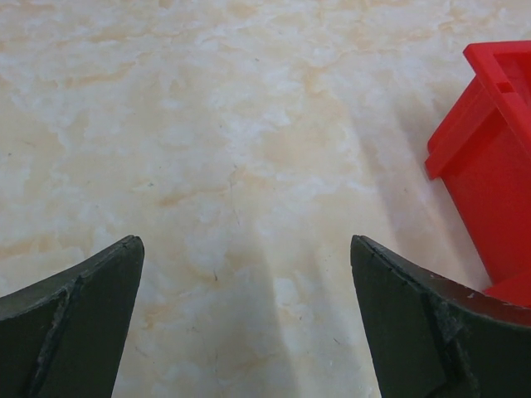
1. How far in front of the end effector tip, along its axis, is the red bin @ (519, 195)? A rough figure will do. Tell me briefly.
Approx. 4cm.
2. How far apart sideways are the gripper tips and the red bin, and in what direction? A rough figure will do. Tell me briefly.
Approximately 14cm right.
